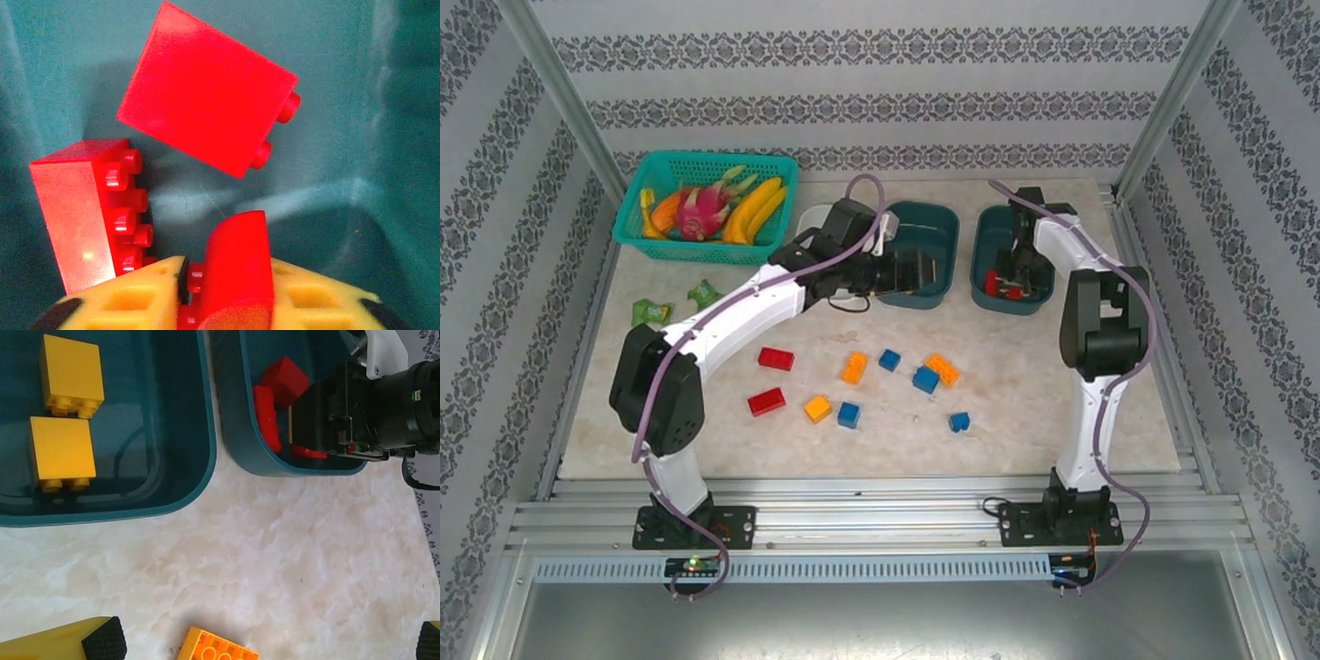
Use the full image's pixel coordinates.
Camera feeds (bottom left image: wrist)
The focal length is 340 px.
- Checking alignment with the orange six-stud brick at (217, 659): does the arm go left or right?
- left
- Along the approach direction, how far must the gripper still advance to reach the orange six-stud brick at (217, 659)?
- 12.0cm
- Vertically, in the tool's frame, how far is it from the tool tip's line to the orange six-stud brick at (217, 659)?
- 15.1cm down
